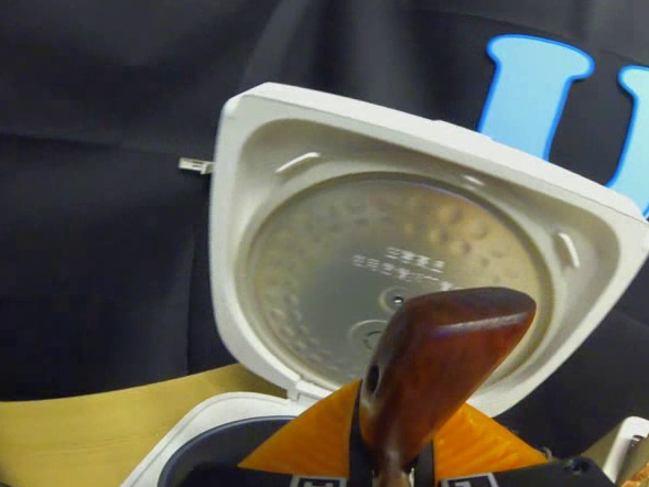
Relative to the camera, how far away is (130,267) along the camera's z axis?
2.361 ft

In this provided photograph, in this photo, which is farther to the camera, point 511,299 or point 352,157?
point 352,157

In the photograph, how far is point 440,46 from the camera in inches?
17.35

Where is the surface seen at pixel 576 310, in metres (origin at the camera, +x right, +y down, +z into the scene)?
(0.139, 0.046, 0.159)

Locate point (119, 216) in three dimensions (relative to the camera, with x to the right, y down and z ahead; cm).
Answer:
(-46.3, -5.9, 69.1)

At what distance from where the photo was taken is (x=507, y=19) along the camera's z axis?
367 mm

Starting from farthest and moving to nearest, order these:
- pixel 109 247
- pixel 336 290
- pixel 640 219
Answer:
pixel 109 247
pixel 336 290
pixel 640 219

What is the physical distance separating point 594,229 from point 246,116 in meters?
0.182

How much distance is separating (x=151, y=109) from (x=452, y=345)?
2.646ft

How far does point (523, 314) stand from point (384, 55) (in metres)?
0.540

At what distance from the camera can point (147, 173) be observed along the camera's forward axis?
2.298ft

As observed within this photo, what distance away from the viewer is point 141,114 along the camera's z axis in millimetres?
666

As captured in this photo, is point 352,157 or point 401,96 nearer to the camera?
point 352,157

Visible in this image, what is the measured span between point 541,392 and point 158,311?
0.813 metres

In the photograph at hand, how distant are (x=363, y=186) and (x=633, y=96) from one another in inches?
17.75

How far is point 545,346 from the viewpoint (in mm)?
176

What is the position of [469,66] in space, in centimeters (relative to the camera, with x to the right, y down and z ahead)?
(20.5, -29.8, 42.8)

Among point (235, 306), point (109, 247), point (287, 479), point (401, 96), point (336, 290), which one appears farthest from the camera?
point (109, 247)

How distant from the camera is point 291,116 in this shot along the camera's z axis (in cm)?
14.9

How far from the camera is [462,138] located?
14.6 centimetres

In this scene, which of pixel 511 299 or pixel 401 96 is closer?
pixel 511 299

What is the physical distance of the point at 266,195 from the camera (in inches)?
7.30

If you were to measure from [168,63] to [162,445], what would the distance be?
0.759m
